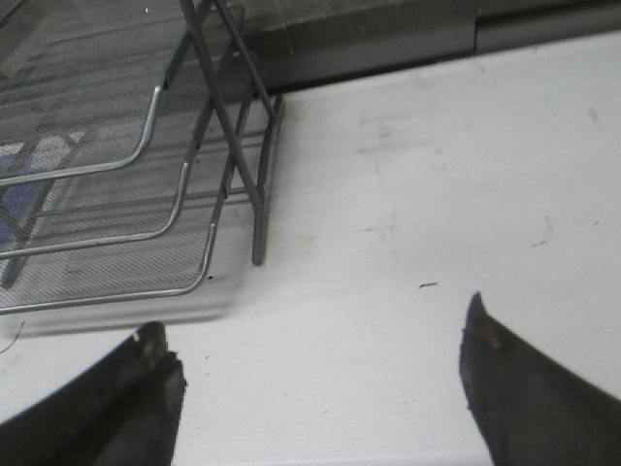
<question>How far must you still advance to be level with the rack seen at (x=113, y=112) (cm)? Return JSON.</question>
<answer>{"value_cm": 29.0}</answer>
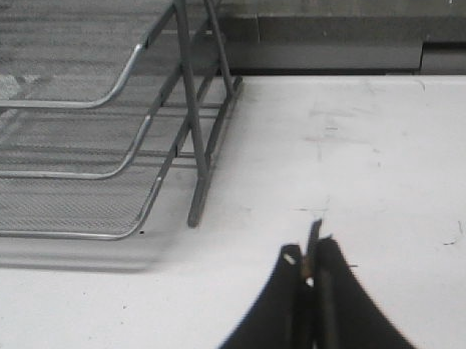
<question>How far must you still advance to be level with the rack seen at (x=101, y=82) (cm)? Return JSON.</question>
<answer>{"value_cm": 28.3}</answer>
